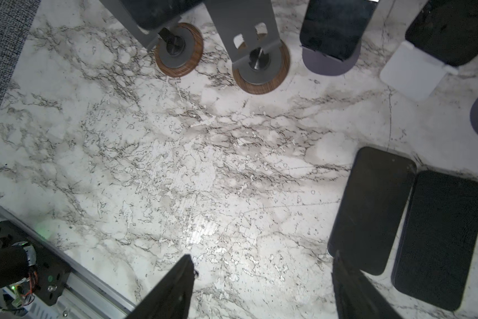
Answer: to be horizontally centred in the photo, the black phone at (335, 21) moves left.
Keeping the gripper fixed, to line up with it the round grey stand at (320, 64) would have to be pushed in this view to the left.
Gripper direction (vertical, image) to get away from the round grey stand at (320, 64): down.
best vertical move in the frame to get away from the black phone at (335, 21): down
